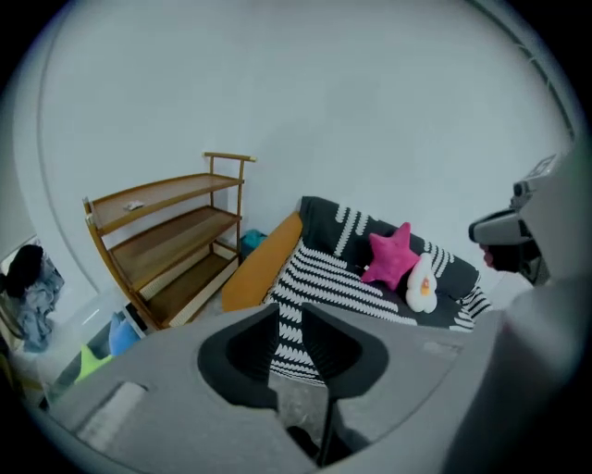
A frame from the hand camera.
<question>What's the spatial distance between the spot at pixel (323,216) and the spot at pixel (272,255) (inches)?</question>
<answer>15.7in</answer>
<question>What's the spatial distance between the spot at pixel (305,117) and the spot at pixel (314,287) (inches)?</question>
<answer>33.1in</answer>
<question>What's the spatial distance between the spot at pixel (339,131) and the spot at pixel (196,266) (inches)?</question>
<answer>51.2in</answer>
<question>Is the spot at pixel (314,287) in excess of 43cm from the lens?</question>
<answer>yes</answer>
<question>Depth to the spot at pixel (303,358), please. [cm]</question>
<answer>40.4cm</answer>
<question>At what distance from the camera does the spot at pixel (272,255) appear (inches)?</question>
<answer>21.1in</answer>
